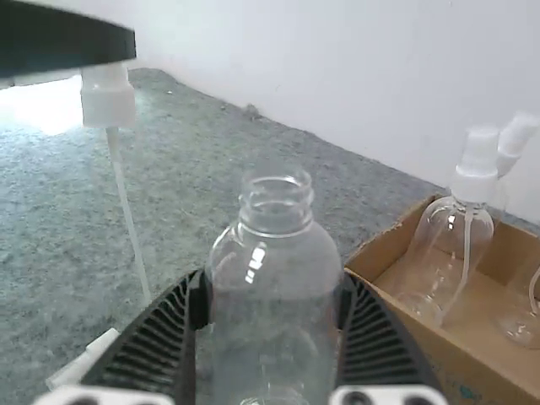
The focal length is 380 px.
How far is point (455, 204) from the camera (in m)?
0.23
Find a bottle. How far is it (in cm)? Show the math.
Position in the image: (274, 269)
Edge pixels: (210, 284), (340, 284)
Size in the image = 340 − 210 = 130 px
Actual size ≈ 4.1 cm
Depth = focal length × actual size ÷ size in the image = 380 × 4.1 ÷ 130 = 12.0 cm
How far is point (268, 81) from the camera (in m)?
0.57
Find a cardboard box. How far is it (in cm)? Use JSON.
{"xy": [481, 367], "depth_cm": 19.6}
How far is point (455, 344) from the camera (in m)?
0.20
